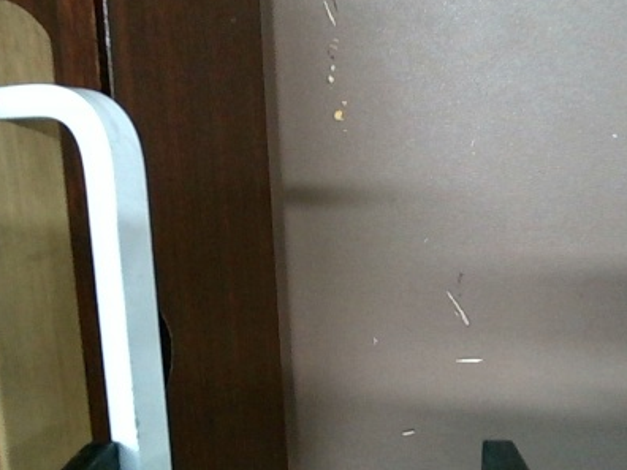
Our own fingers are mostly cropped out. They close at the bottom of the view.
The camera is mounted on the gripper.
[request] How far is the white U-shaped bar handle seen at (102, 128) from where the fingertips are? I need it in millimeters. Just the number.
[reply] 98
